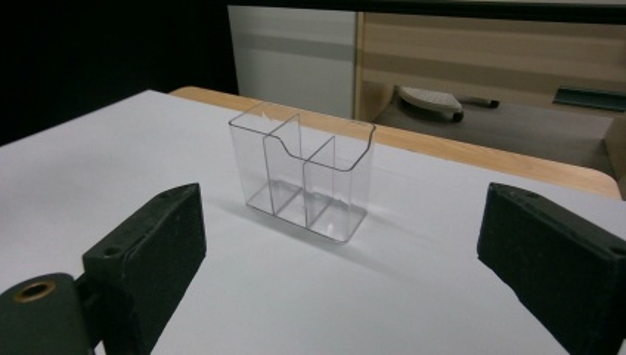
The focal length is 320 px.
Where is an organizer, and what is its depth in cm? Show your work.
Location: (294, 193)
Edge pixels: (237, 158), (368, 185)
Size in the image = sqrt((368 - 237)**2 + (185 - 158)**2) = 134 px
Actual size ~ 13.0 cm
Distance = focal length * actual size / size in the image = 320 * 13.0 / 134 = 31.0 cm
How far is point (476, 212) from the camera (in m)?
0.335
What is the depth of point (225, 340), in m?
0.231
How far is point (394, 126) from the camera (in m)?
1.782
